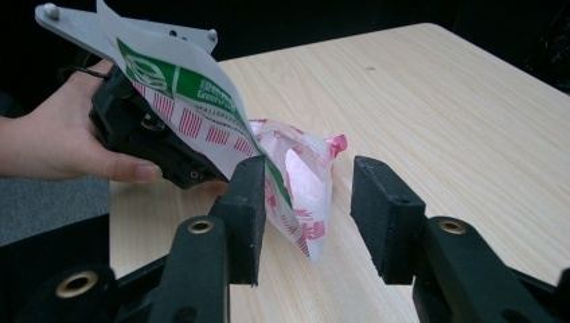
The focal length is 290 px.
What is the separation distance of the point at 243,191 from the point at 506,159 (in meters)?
0.36

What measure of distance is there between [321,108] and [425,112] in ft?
0.44

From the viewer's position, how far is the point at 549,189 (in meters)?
0.30

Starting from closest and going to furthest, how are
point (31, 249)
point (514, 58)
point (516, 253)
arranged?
point (516, 253) < point (31, 249) < point (514, 58)

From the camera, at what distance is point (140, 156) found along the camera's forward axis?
0.667ft

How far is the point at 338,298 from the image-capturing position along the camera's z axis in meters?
0.22

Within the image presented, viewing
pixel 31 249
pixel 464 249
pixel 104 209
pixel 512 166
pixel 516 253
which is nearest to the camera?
pixel 464 249

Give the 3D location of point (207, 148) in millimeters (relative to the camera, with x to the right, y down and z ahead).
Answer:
(-40, -6, 154)

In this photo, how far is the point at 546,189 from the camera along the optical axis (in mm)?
296

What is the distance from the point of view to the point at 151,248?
0.25 metres

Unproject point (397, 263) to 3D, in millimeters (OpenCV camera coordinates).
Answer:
(30, 27, 77)

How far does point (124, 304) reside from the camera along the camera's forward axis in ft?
0.20

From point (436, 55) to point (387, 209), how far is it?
1.656ft

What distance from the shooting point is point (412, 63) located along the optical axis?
1.527 ft

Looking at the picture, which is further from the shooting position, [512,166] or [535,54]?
[535,54]

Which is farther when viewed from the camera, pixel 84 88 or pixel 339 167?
pixel 339 167

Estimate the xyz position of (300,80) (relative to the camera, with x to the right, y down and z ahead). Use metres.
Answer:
(0.024, -0.120, 0.433)

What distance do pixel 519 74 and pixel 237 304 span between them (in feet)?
1.70

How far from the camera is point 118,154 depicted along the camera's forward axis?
200 millimetres

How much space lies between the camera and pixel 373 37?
1.742 feet

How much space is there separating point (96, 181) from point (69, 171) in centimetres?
108.5

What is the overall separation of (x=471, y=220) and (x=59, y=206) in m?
1.25
